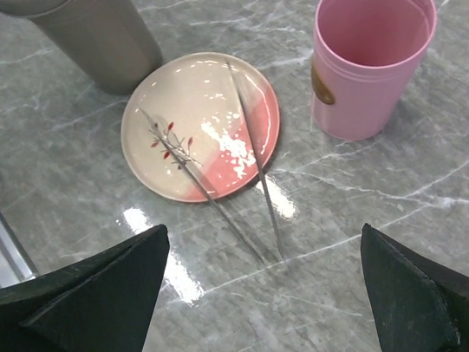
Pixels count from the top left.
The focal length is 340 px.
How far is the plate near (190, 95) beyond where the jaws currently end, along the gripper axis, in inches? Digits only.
12.3

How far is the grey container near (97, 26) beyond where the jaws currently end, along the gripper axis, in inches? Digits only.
11.3

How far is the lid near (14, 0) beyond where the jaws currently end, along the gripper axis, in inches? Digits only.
10.0

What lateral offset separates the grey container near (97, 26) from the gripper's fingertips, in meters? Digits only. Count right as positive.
-0.188

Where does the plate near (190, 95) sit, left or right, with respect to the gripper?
left

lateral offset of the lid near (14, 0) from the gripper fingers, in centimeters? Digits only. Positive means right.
-23.8

